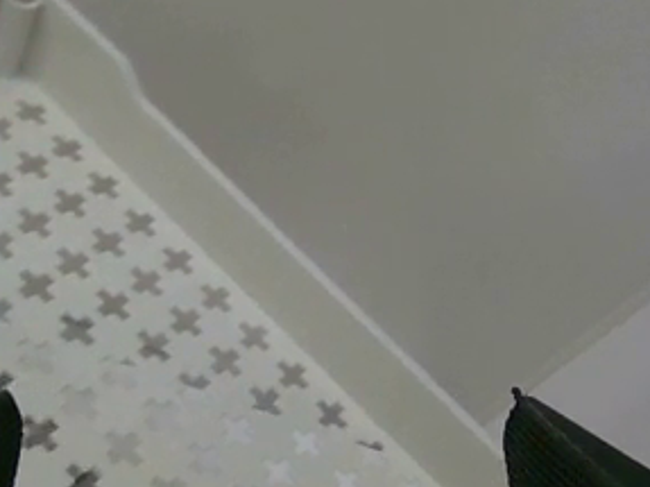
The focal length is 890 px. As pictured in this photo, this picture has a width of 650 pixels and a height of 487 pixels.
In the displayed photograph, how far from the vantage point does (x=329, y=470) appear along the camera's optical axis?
376mm

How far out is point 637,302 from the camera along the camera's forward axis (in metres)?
0.678

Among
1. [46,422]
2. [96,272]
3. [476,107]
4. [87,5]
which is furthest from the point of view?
[476,107]

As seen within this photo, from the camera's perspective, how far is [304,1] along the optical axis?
0.509 metres

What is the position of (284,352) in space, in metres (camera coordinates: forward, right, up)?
(0.402, -0.019, -0.050)

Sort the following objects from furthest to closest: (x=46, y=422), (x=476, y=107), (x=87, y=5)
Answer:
1. (x=476, y=107)
2. (x=87, y=5)
3. (x=46, y=422)

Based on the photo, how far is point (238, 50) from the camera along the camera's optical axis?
536 millimetres

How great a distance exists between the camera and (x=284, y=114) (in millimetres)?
569

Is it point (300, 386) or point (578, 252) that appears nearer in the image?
point (300, 386)

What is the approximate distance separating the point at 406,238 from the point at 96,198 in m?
0.293

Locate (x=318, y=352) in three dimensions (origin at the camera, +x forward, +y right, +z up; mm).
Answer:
(404, -3, -50)

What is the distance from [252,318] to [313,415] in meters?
0.053

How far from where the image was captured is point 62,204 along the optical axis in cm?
38.8

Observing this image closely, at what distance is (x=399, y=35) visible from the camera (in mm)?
523

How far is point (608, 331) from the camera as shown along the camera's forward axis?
0.703 metres

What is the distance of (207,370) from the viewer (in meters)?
0.375

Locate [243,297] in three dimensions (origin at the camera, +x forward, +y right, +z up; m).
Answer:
(0.408, -0.038, -0.025)

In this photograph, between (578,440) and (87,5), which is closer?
(578,440)

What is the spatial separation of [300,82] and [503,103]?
12.5cm

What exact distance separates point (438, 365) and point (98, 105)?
430 millimetres

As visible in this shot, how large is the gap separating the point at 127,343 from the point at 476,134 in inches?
11.58

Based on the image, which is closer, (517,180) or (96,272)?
(96,272)

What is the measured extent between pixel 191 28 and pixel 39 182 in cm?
17.6
